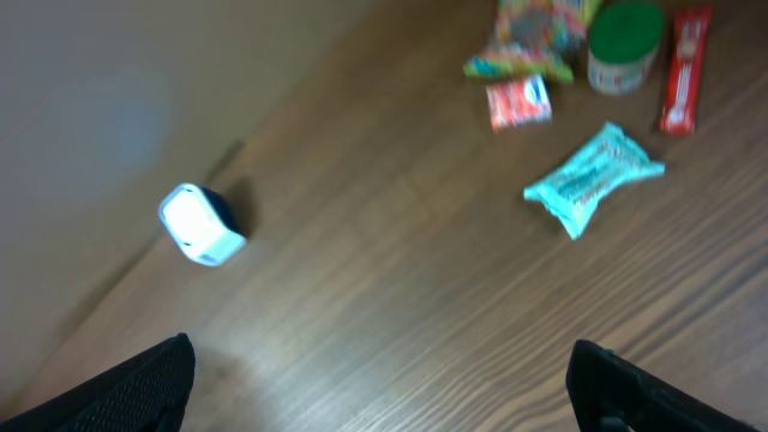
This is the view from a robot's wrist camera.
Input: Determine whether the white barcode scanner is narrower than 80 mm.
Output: no
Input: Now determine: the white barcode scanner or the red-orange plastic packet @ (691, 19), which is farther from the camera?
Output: white barcode scanner
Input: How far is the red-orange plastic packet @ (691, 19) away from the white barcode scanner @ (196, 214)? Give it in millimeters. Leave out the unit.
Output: 724
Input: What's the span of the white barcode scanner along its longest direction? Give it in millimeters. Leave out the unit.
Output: 146
